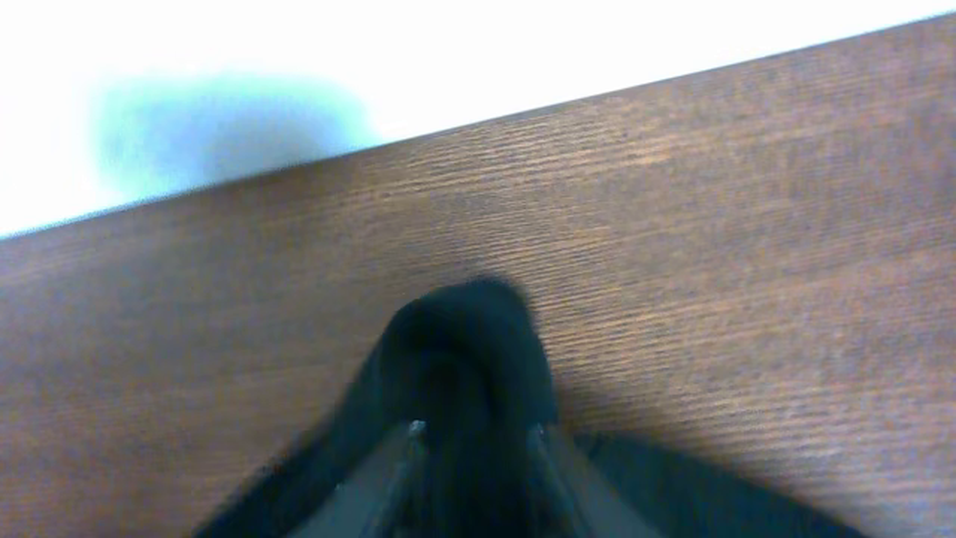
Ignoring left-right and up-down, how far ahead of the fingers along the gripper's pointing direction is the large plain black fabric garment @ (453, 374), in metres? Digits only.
0.050
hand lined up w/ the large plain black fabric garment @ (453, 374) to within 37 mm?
yes
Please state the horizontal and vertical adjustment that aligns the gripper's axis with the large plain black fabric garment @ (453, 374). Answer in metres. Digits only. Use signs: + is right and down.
-0.006, 0.020
